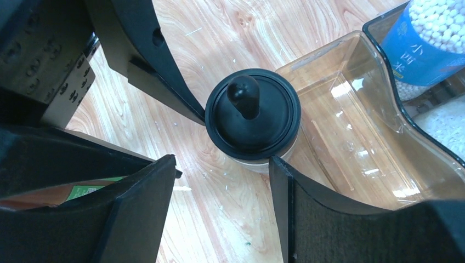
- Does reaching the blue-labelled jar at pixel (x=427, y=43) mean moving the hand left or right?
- From what I can see, right.
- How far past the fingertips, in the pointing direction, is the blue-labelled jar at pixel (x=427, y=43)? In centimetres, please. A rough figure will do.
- That'd be 6 cm.
